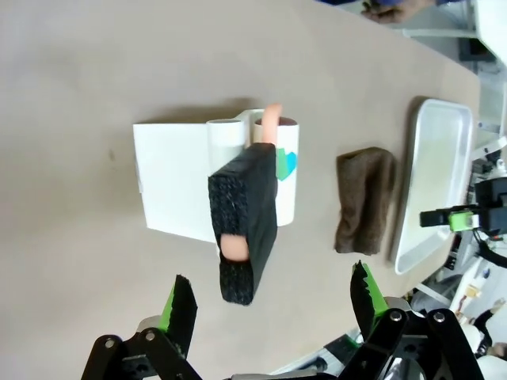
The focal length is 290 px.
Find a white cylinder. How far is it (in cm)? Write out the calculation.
Position in the image: (227, 134)
Edge pixels: (208, 147), (244, 145)
Size in the image = √((244 - 208)² + (147 - 145)²) = 36 px
Real size ≈ 2.5 cm
Depth = focal length · real size / size in the image = 290 · 2.5 / 36 = 20.1 cm
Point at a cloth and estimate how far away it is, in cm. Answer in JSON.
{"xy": [367, 170], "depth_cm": 40.8}
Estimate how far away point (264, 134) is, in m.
0.210
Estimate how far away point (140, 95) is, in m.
0.229
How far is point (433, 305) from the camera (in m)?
2.033
